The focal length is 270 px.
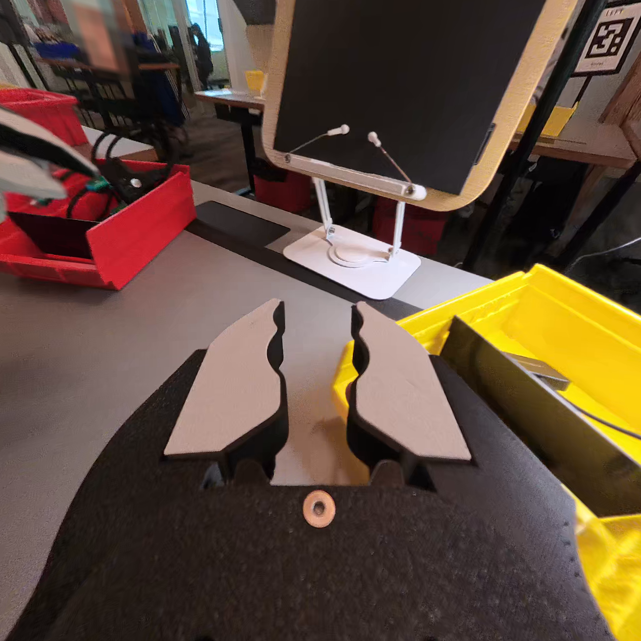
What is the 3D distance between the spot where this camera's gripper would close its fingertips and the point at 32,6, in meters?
7.105

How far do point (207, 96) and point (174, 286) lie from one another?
206.9 cm

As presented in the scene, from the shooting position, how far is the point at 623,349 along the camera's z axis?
0.278 meters

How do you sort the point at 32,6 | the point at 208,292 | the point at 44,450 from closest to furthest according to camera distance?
the point at 44,450
the point at 208,292
the point at 32,6

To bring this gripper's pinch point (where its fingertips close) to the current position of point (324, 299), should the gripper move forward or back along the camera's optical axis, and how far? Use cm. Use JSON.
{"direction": "forward", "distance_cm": 28.0}

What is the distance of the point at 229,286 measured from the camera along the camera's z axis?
441mm

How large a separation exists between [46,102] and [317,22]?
2.503ft

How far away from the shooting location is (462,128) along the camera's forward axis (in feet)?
0.972

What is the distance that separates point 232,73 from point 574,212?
489.5 centimetres

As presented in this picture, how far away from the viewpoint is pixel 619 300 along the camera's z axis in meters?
1.560

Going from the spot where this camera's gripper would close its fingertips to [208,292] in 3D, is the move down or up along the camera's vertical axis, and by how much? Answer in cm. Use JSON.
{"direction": "up", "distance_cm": 3.7}

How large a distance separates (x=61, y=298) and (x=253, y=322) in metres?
0.477

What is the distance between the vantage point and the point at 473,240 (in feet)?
3.990

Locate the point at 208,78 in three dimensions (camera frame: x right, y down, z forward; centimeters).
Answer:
(-199.0, -427.9, 476.4)

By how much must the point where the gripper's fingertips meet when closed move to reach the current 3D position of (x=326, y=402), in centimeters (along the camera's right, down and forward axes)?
(0.8, 10.1, 15.9)

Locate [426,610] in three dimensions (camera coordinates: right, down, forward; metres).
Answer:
(0.015, 0.042, 0.039)

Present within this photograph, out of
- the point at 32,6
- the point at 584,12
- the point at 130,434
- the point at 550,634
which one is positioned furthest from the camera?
the point at 32,6

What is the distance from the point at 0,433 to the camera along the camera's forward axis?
26.8 centimetres

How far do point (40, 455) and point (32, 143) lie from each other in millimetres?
270

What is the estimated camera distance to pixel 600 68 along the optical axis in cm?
162.1

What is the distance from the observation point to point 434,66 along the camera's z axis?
11.59 inches

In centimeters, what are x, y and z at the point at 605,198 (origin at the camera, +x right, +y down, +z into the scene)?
(141.6, -60.6, 133.6)

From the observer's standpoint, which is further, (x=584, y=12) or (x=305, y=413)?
(x=584, y=12)

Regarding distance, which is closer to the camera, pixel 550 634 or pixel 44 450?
pixel 550 634

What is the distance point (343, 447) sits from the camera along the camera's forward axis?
270mm

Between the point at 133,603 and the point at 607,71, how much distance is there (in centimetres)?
280.4

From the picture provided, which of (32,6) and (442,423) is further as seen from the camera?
(32,6)
